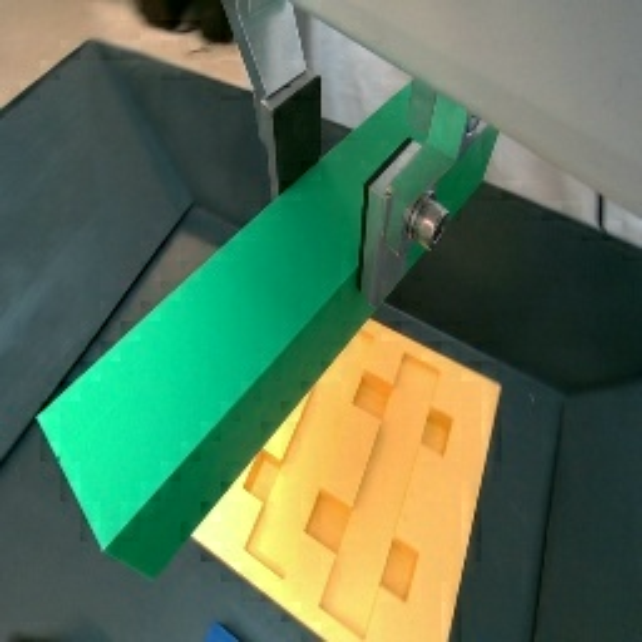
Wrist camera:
- nearer to lens (the spot at (91, 116) / the spot at (402, 517)): The spot at (402, 517).
- closer one (the spot at (216, 415), the board near (402, 465)): The spot at (216, 415).
- depth excess of the spot at (573, 314) over the spot at (259, 354): 27.5 cm.
- deeper object, the spot at (545, 425) vs the spot at (405, 136): The spot at (545, 425).
- estimated 3D distance, the spot at (91, 116) to the board near (402, 465): 50.8 cm.
- Distance (the spot at (573, 314), the spot at (402, 517)): 23.0 cm.
- measured distance the spot at (216, 415) to the spot at (259, 354): 1.7 cm.
